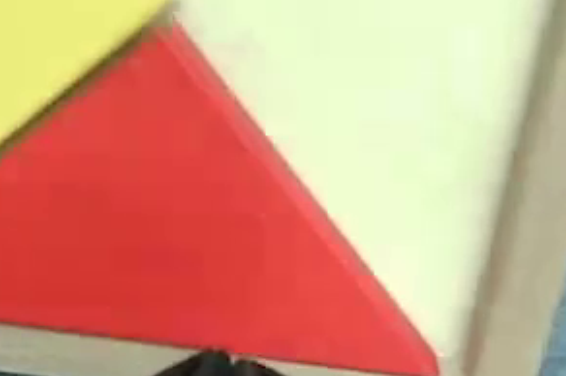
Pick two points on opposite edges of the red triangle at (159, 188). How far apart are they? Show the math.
Real size ≈ 4.8 cm
Endpoints: (140, 339), (180, 32)
Size in pixels = sqrt((180 - 140)^2 + (339 - 32)^2) = 310 px
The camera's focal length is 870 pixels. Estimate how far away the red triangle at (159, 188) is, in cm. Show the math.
Distance from the camera = focal length * real size / size in pixels = 870 * 4.8 / 310 = 13.5 cm
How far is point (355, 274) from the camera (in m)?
0.131
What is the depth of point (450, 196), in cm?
13.3
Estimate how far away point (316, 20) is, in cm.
12.4
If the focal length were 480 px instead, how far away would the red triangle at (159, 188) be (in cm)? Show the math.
Distance from the camera = focal length * real size / size in pixels = 480 * 4.8 / 310 = 7.4 cm
